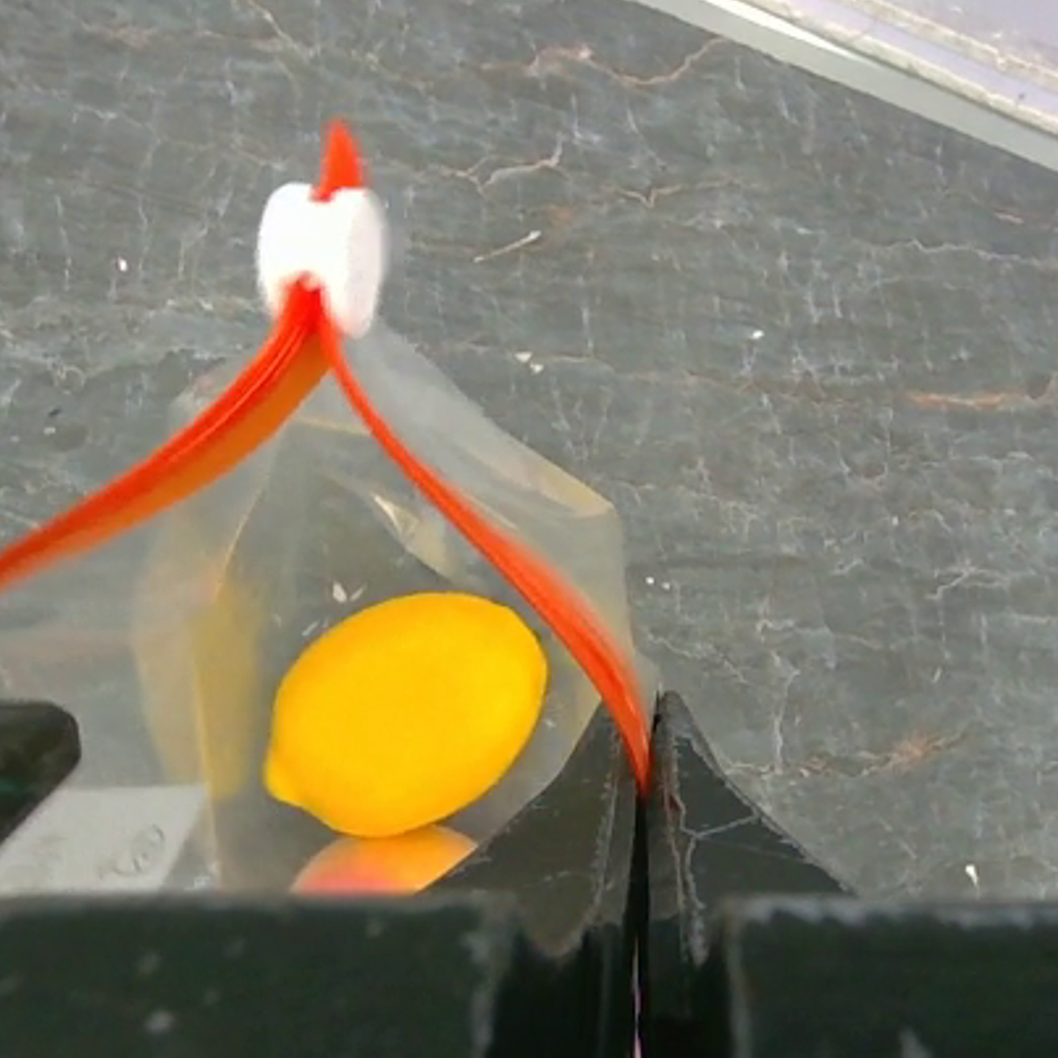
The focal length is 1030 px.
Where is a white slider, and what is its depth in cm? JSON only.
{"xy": [321, 242], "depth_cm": 11.1}
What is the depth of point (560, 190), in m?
0.47
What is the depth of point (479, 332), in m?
0.44
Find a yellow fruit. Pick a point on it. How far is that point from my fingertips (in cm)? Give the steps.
Where the fingertips would meet: at (643, 705), depth: about 14.9 cm
Yellow fruit: at (408, 710), depth: about 30.4 cm
Forward = object depth - fingertip depth = 30.4 - 14.9 = 15.5 cm
Right of the fingertips: about -7.2 cm
Down from the fingertips: about 1.9 cm
Total distance = sqrt(forward^2 + right^2 + down^2) = sqrt(15.5^2 + (-7.2)^2 + 1.9^2) = 17.2 cm
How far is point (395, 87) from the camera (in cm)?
45.7
